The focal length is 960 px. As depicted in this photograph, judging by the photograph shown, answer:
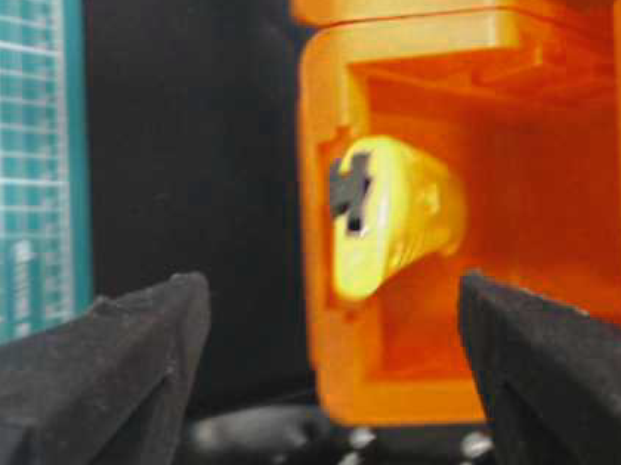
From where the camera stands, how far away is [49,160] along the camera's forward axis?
14.31 inches

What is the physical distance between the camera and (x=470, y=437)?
41.2 centimetres

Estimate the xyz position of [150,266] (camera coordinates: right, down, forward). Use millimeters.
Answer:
(-67, 14, 403)

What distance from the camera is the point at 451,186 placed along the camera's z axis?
29.8 centimetres

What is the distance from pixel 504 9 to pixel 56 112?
7.46 inches

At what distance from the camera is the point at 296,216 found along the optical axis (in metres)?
0.49

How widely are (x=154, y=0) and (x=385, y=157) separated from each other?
0.731 feet

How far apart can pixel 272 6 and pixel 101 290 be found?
0.600 ft

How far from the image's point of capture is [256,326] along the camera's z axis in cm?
45.5

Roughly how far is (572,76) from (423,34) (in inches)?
2.69

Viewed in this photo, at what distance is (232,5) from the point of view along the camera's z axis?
1.510ft

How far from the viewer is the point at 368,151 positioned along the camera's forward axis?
23.0cm

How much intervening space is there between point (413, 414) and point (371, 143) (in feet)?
0.23

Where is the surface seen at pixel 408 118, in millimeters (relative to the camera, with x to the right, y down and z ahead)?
(34, -39, 334)

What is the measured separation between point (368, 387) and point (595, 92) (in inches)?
5.53

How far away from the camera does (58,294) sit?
1.183ft

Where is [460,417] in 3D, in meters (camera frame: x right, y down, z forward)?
(0.038, 0.047, 0.242)

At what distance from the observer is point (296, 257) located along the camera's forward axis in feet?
1.59
